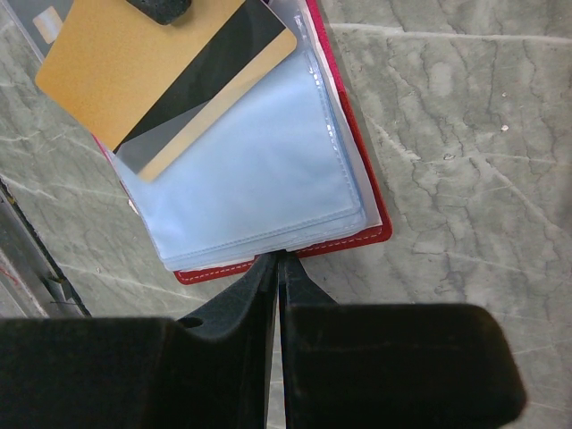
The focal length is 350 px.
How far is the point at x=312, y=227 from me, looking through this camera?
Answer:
129 millimetres
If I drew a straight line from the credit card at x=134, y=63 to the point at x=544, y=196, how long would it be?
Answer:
145 millimetres
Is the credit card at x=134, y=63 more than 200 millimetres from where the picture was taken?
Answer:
nope
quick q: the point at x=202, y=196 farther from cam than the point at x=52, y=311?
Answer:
nope
